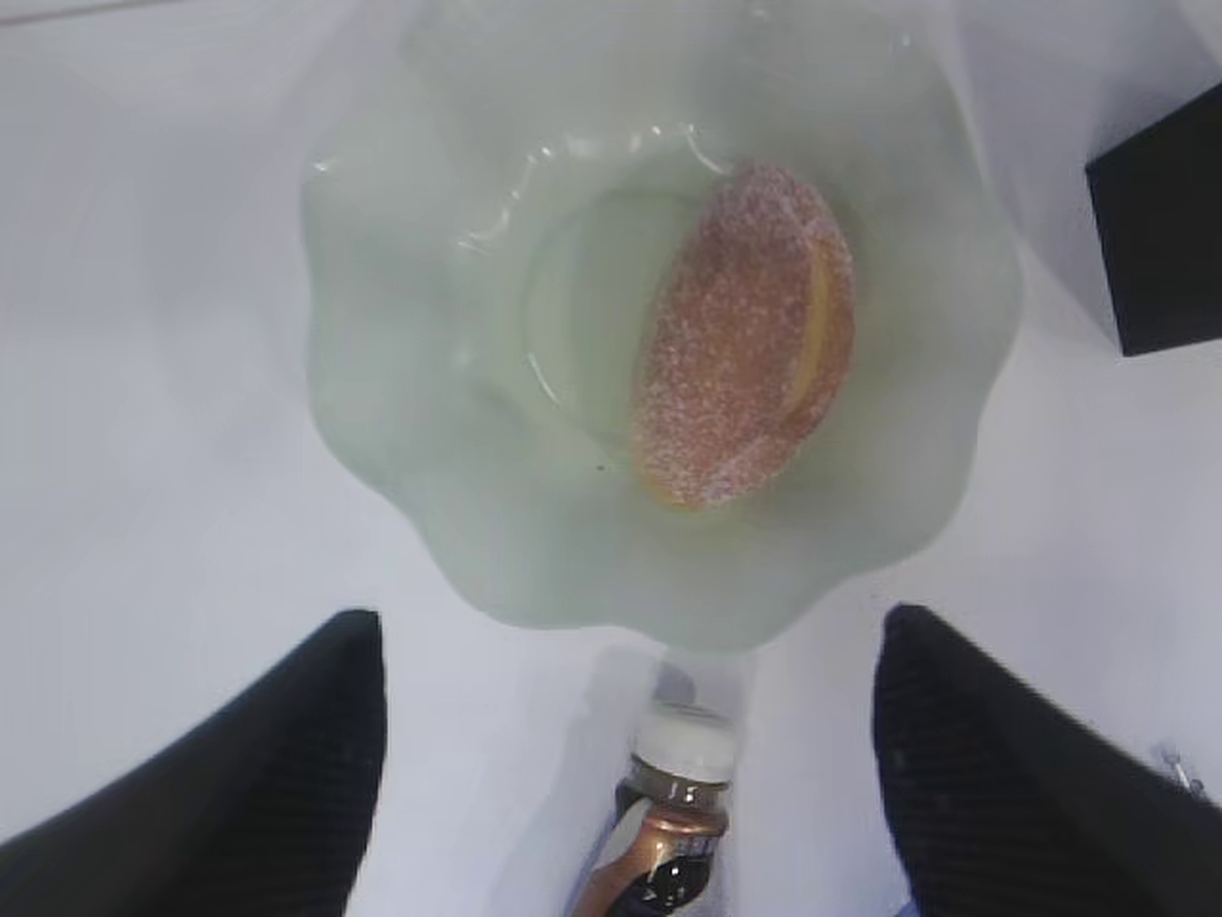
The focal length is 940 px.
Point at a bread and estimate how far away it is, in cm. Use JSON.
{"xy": [749, 342], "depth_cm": 27.9}
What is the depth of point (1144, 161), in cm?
31.2
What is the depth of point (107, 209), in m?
0.341
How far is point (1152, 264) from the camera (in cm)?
31.9
